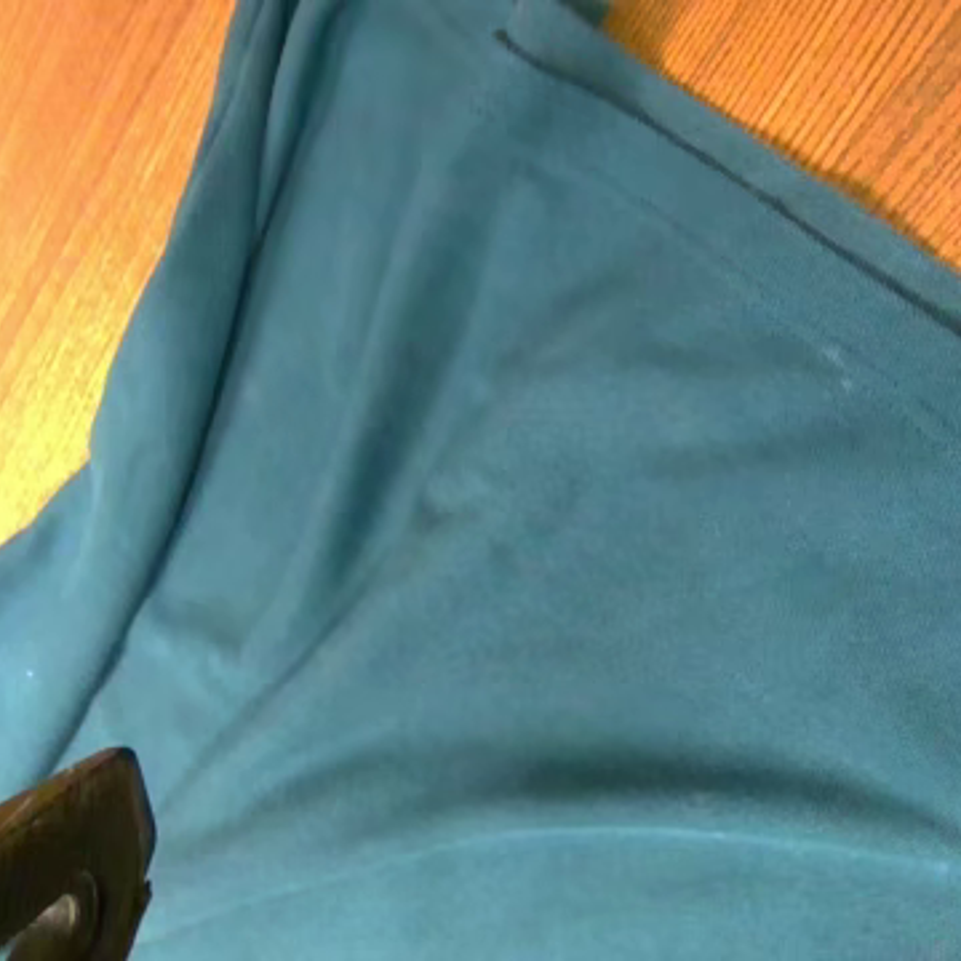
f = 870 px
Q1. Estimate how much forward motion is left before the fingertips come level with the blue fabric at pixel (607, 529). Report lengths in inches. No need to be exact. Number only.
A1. 6

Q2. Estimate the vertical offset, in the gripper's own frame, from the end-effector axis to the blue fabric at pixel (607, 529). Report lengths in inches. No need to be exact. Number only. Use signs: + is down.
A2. 2

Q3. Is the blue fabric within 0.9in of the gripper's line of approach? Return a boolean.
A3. false

